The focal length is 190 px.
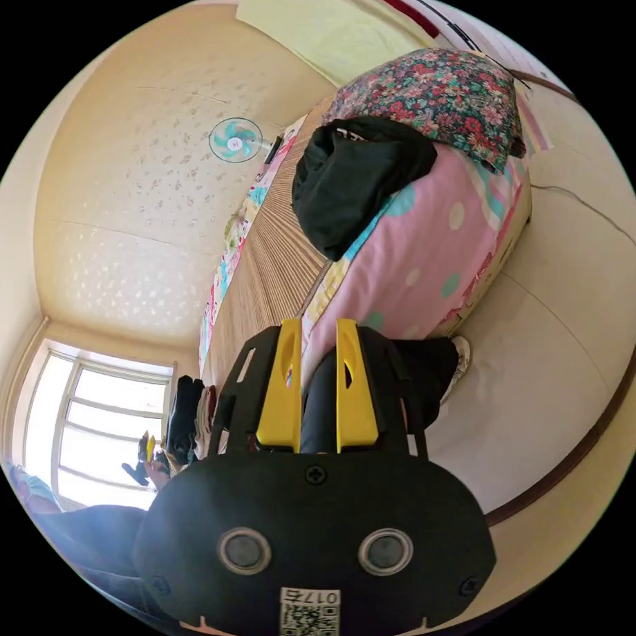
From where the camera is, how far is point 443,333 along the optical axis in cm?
59.2

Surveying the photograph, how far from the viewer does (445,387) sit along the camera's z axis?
1.908 ft

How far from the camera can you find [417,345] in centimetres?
50.4

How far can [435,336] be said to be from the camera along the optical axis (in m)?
0.569

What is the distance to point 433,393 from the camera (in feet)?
1.346
